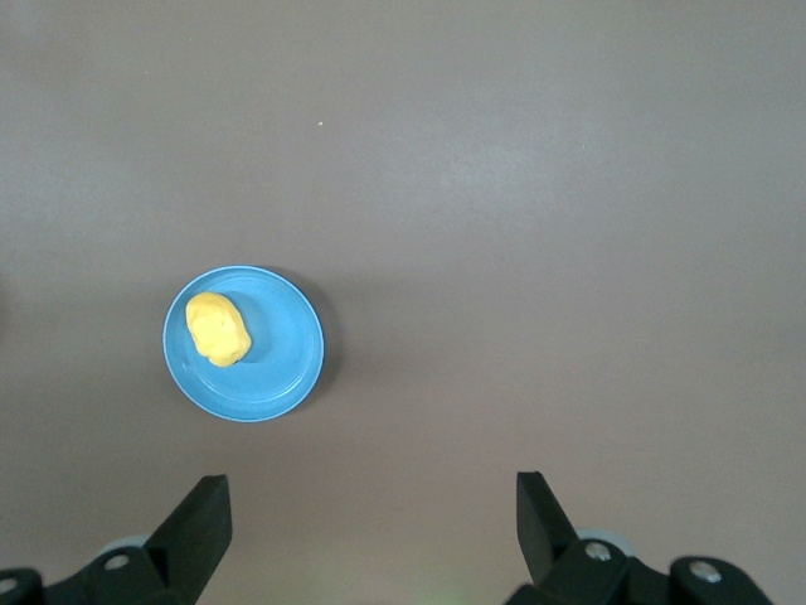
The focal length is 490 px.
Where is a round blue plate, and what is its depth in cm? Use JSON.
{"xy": [275, 377], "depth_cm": 62.0}
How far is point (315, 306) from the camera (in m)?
0.61
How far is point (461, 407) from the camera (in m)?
0.64
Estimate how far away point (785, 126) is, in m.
0.57
